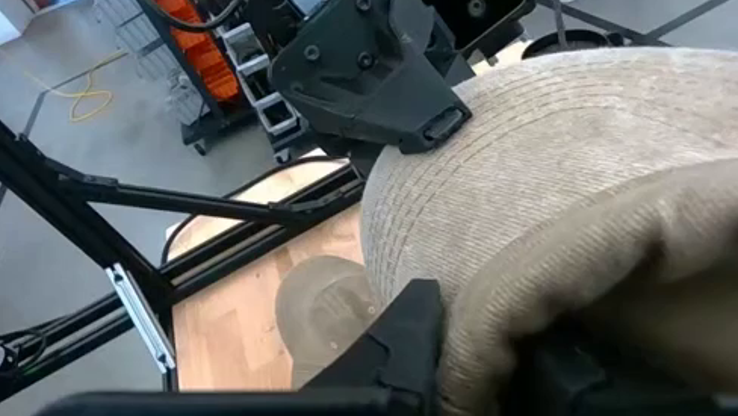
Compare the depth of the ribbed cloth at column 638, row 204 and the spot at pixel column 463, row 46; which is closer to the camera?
The ribbed cloth at column 638, row 204 is closer to the camera.
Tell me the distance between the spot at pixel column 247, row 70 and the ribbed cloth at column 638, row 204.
Approximately 242.8 centimetres.
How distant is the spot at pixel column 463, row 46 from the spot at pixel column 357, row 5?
Looks like 7.0 centimetres.
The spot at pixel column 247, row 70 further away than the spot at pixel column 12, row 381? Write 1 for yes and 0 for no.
1
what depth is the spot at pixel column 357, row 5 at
About 17.0 centimetres.
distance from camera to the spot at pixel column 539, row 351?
Depth: 7.0 centimetres.
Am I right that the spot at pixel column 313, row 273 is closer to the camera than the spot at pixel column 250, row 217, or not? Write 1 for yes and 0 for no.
1
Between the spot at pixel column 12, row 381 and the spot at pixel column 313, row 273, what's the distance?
~45.4 centimetres
